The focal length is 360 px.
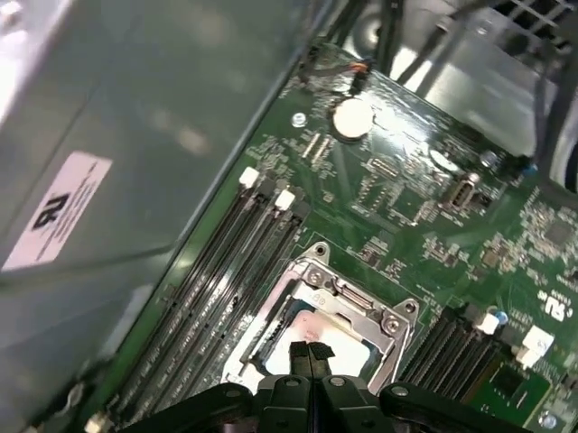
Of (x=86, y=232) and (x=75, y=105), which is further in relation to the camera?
(x=86, y=232)

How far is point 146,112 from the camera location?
91 millimetres

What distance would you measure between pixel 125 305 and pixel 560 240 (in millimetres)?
226

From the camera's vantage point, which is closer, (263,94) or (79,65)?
(79,65)

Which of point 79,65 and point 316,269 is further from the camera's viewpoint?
point 316,269

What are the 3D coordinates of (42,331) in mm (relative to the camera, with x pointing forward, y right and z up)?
(111, -76, -35)

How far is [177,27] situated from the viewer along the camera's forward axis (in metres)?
0.082

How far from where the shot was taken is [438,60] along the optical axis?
7.92 inches

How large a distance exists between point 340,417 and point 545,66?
216mm

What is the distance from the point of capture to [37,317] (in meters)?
0.102

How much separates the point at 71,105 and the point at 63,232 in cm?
3.6

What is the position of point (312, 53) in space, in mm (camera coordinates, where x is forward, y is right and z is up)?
(182, 13, 85)

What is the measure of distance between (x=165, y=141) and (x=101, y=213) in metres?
0.029

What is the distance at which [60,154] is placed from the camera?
0.236 ft

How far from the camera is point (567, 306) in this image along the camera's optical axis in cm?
18.6

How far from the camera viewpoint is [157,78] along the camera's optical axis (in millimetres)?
87

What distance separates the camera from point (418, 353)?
0.187 metres

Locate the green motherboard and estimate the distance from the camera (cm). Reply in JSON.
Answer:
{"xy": [406, 207], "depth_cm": 18.8}
